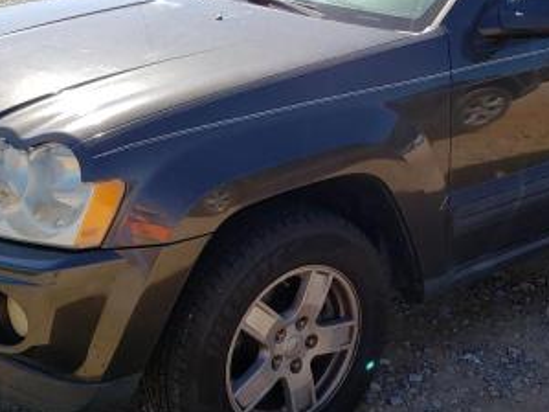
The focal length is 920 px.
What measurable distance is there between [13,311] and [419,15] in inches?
64.5

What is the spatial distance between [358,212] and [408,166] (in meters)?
0.24

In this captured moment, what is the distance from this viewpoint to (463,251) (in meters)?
3.26

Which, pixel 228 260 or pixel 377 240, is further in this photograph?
pixel 377 240

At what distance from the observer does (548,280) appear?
4335 millimetres

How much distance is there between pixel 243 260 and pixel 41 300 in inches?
22.1

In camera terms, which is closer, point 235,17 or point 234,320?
point 234,320

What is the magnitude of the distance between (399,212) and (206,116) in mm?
789

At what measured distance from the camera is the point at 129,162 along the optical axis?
2.39 metres

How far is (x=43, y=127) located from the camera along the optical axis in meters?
2.45

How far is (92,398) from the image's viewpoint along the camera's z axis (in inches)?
99.3

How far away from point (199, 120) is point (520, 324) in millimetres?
2025

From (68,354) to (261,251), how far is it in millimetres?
589

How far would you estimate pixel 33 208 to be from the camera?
2.42 meters

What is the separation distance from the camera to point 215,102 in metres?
2.57

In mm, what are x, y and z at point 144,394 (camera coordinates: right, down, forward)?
(-380, 551, 2757)

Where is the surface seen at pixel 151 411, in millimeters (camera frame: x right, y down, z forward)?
(-361, 604, 2775)

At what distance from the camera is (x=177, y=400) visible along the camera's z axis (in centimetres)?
266

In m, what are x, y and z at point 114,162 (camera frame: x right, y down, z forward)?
(-0.41, -0.11, 2.37)

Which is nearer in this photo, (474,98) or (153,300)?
(153,300)

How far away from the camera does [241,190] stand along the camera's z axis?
2534 millimetres
